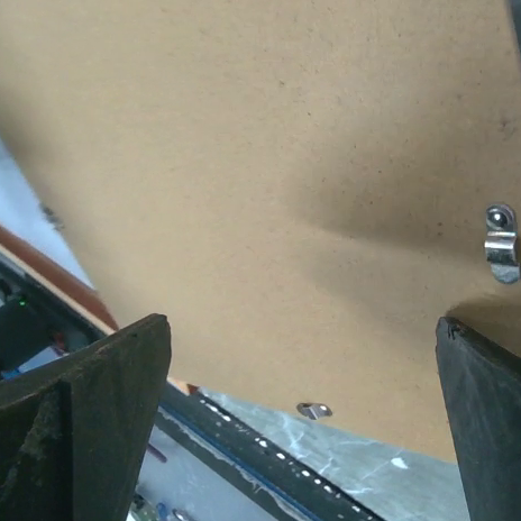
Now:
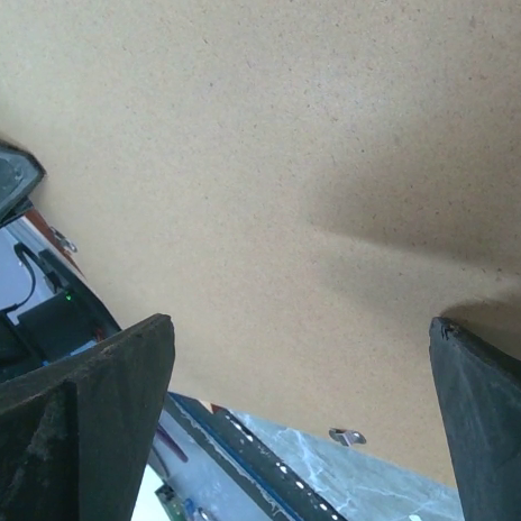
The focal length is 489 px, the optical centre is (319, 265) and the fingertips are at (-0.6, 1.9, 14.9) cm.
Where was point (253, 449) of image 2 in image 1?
[230, 430]
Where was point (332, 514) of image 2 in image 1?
[315, 479]
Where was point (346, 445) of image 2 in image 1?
[313, 418]
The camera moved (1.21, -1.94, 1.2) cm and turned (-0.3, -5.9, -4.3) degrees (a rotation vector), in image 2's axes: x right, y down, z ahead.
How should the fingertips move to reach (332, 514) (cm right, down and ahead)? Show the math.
Same point in image 1: (315, 479)
Lens distortion: small
Without the rotation = (315, 479) rotated by (0.3, 5.9, 4.3) degrees = (349, 478)
Shift in y = 478 - 514 = -36 px
Pixels from centre = 478 - 265 = 213 px
Depth = (focal length · move down - pixels from centre · move ahead) / shift = (489 · (-1.94) - 213 · 1.2) / (-36) = (-948.66 - 255.6) / (-36) = -1204.26 / (-36) = 33.5 cm
Right of the camera = (x - centre x) · depth / focal length = (332 - 319) · 33.5 / 489 = 0.9 cm
Down from the camera = (y - centre y) · depth / focal length = (514 - 265) · 33.5 / 489 = 17.1 cm
From the fingertips = (right, down, depth) - fingertips = (0.9, 17.1, 33.5) - (-0.6, 1.9, 14.9) = (1.5, 15.2, 18.6) cm
Between the fingers? no
